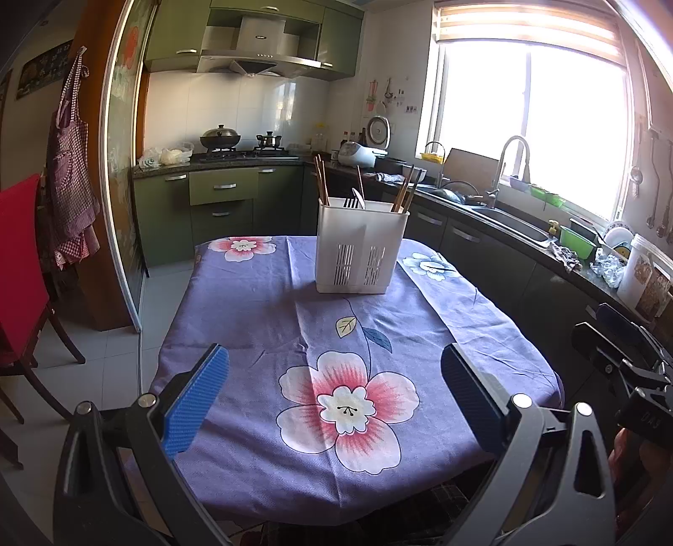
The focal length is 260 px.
Quick check: how far is the purple flowered cloth @ (269, 302) from the white slotted utensil holder @ (360, 248)?
A) 54cm
B) 17cm
C) 31cm
B
Give the depth of the purple flowered cloth @ (269, 302) relative to the camera.
A) 42cm
B) 89cm
C) 192cm
A
For the log: distance between the point at (434, 72) and the point at (452, 418)?
A) 206cm
B) 116cm
A
Of the white slotted utensil holder @ (360, 248) and the point at (175, 129), which one is farther from the camera?
A) the white slotted utensil holder @ (360, 248)
B) the point at (175, 129)
B
